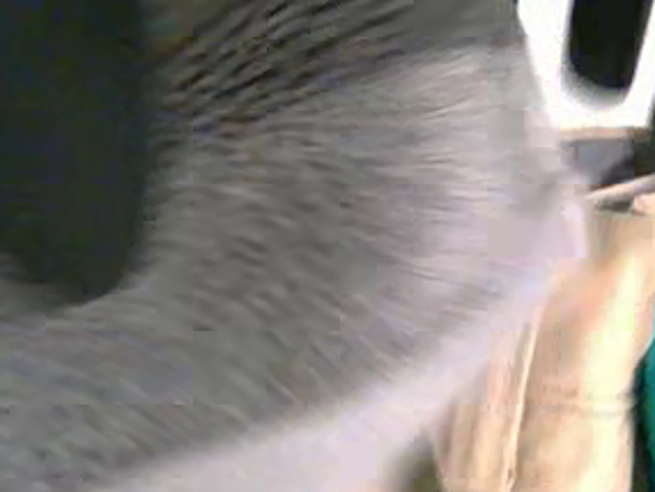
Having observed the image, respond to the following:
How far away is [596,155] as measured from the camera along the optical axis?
0.317 m

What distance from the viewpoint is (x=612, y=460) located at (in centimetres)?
16.6

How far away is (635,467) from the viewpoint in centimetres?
17.8

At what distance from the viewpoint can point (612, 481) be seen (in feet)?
0.550

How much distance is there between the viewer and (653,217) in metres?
0.163

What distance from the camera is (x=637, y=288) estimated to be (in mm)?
164

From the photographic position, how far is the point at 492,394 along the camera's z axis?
168 millimetres
